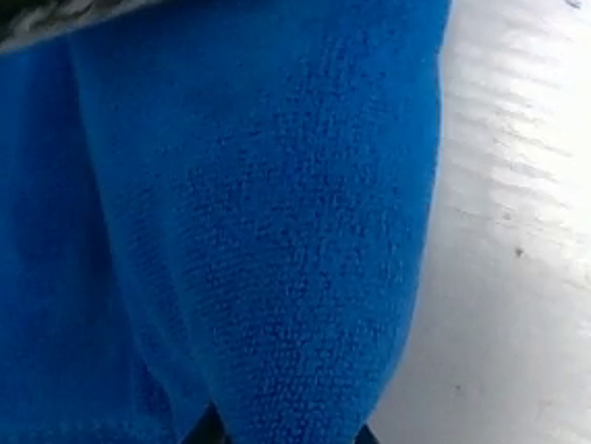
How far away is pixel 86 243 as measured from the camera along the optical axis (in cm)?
17.0

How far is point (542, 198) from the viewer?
16.3 centimetres

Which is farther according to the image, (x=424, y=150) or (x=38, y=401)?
(x=38, y=401)

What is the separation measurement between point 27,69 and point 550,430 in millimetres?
130

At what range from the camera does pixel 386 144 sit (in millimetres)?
132

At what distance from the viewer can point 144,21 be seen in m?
0.143

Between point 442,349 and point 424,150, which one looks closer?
point 424,150

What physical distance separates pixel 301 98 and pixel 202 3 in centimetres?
2.6

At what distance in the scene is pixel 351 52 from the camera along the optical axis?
0.440 ft

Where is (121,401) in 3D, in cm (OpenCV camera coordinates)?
(-3.6, 3.7, 16.6)

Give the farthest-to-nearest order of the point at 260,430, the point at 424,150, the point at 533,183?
the point at 533,183 > the point at 424,150 > the point at 260,430

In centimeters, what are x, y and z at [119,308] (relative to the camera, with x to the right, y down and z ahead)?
(-3.6, 1.8, 16.7)

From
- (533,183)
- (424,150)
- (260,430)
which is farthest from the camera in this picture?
(533,183)

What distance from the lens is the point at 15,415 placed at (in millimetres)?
172

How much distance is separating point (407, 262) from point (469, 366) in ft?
0.144

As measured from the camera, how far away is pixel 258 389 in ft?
0.390

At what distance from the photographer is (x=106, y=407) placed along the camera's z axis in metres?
0.167

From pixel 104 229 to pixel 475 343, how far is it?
8.0cm

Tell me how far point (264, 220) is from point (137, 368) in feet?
0.180

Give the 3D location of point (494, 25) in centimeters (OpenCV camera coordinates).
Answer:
(3.9, -3.8, 16.6)

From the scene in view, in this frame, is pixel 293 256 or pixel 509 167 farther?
pixel 509 167

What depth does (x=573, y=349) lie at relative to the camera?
0.160 metres
